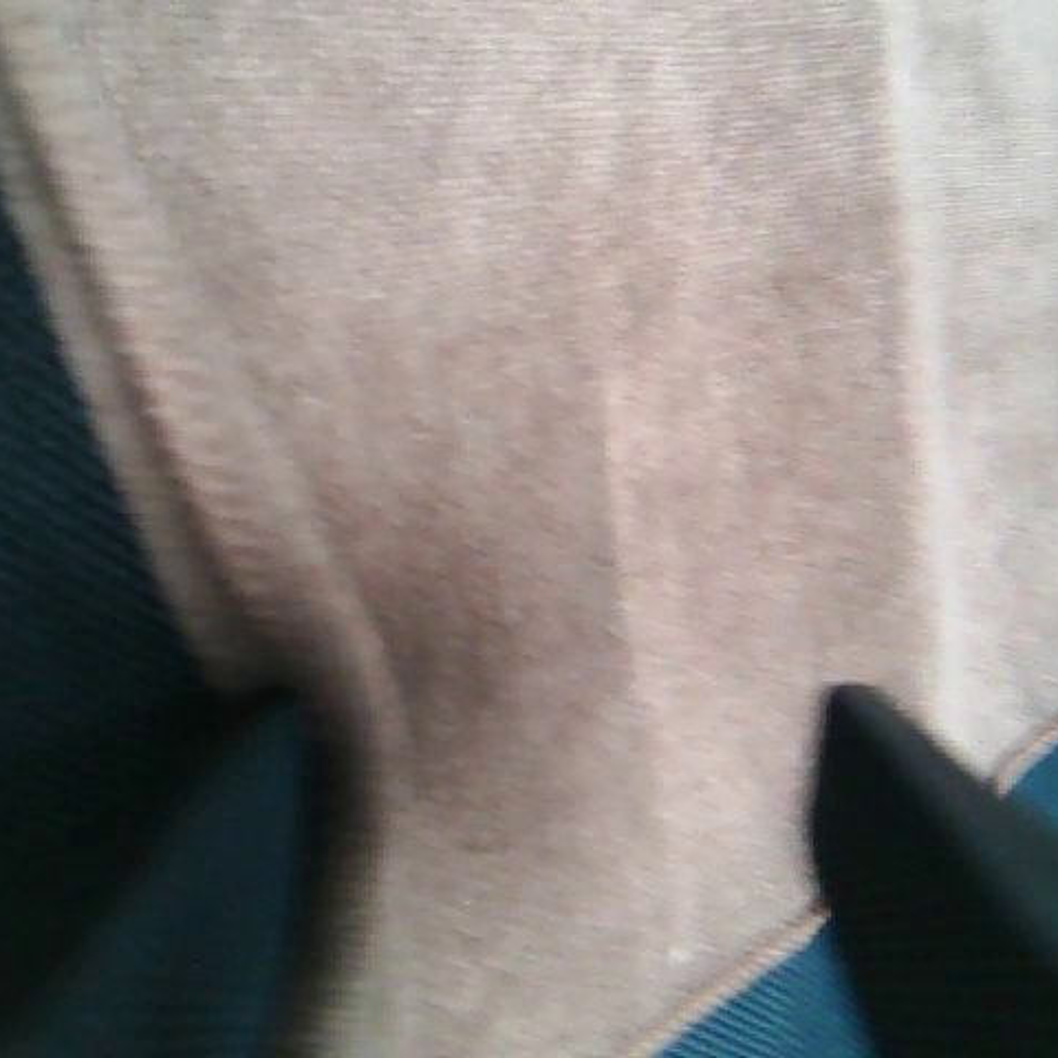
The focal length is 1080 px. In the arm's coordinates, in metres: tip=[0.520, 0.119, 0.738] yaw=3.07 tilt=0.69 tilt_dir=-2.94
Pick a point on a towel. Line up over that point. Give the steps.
Towel: pixel (580, 441)
Where the gripper would land: (469, 719)
Error right in the image ≈ 0.020 m
Error up in the image ≈ 0.032 m
Image right, in the arm's axes = (cos(yaw), sin(yaw)) = (cos(3.07), sin(3.07)) = (-0.997, 0.072)
Image up, in the arm's axes = (-sin(yaw), cos(yaw)) = (-0.072, -0.997)
Move = error right × image right + error up × image up = 0.020 × (-0.997, 0.072) + 0.032 × (-0.072, -0.997) = (-0.022, -0.030) m
Target = tip + move = (0.520, 0.119) + (-0.022, -0.030) = (0.498, 0.089) m
Length of the move = √((-0.022)² + (-0.030)²) = 0.037 m
Lined up before the move (within 0.02 m)? 0.037 ≥ 0.02, so no
